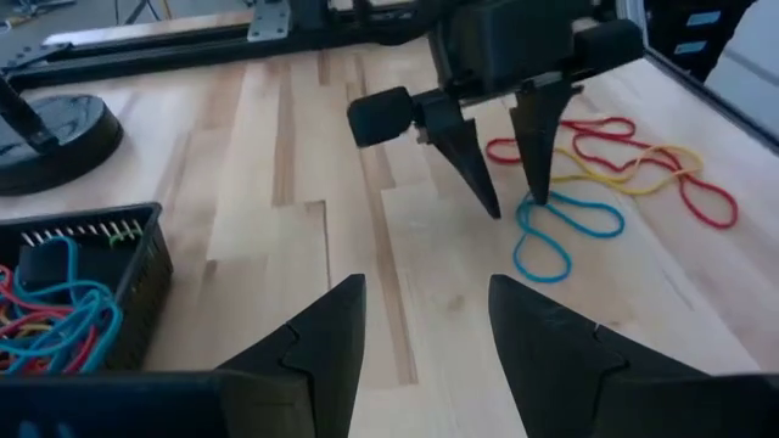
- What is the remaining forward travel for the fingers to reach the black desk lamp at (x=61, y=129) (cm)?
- 26.6 centimeters ahead.
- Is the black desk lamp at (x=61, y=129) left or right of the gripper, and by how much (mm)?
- 314 millimeters left.
